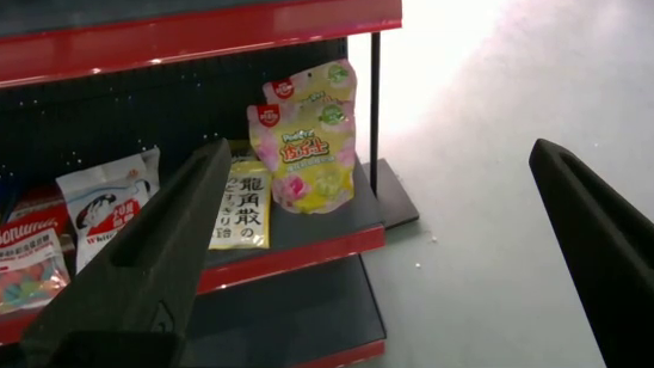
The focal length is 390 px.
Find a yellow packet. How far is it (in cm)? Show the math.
Location: (300, 135)
Endpoints: (262, 161), (354, 155)
Size in pixels = sqrt((354 - 262)^2 + (161 - 155)^2) = 92 px
Real size ≈ 15.4 cm
Depth = focal length * real size / size in pixels = 390 * 15.4 / 92 = 65.3 cm
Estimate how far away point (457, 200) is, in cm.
140.1
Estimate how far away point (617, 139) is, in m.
1.65
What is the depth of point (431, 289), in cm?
116.8
